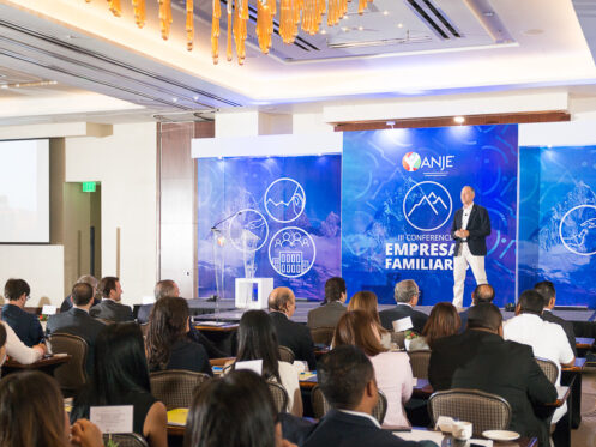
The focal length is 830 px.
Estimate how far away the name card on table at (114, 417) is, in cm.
319.9
